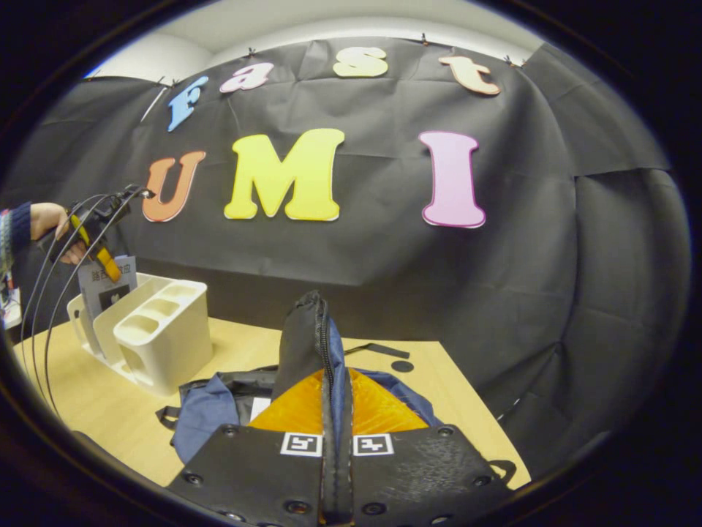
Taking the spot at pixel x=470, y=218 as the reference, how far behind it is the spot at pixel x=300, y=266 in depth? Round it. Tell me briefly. by 11 cm
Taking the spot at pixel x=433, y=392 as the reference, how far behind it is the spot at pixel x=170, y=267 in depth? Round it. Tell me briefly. by 26 cm
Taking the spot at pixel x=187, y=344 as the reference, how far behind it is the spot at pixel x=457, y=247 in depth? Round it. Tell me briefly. by 19 cm
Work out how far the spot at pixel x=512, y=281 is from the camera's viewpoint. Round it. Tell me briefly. Roughly 53 cm from the viewpoint.
